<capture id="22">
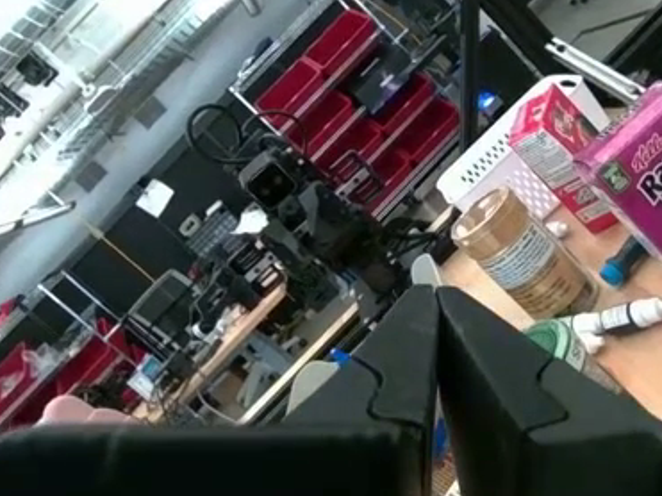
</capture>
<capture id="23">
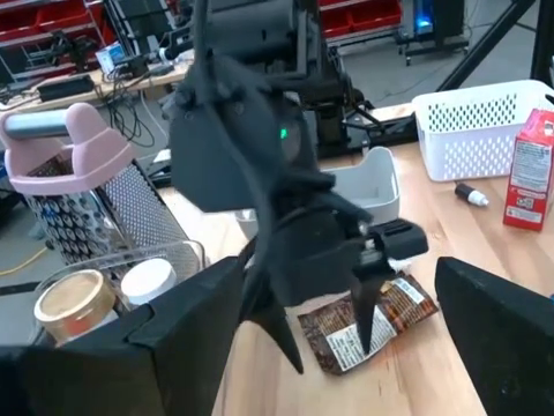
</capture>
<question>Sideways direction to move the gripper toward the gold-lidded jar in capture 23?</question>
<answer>left</answer>
